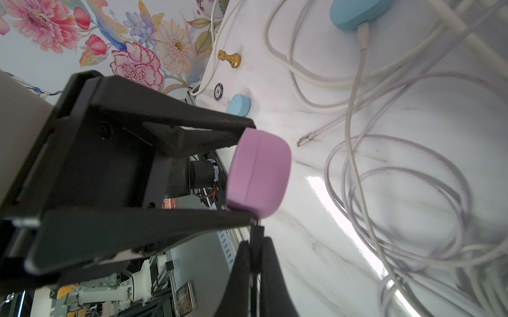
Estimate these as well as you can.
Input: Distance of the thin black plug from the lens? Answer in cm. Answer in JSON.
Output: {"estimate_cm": 8.5}
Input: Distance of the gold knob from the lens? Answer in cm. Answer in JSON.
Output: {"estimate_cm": 37.8}
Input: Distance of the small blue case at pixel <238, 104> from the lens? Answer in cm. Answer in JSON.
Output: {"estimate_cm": 34.6}
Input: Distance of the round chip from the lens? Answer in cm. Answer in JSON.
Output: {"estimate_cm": 45.0}
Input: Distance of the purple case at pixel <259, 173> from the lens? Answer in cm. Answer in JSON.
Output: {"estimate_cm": 7.8}
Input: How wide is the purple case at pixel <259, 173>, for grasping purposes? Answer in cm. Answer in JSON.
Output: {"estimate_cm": 2.7}
